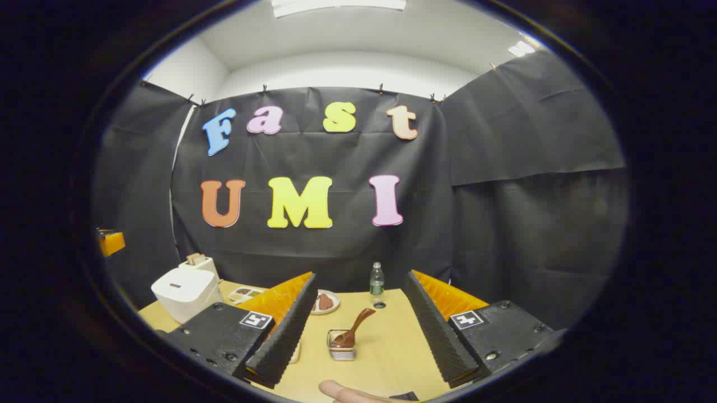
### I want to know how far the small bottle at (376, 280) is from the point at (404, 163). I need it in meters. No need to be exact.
0.69 m

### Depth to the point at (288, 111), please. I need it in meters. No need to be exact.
0.87 m

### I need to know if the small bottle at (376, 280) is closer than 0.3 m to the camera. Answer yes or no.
no

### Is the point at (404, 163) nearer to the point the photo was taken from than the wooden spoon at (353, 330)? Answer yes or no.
no

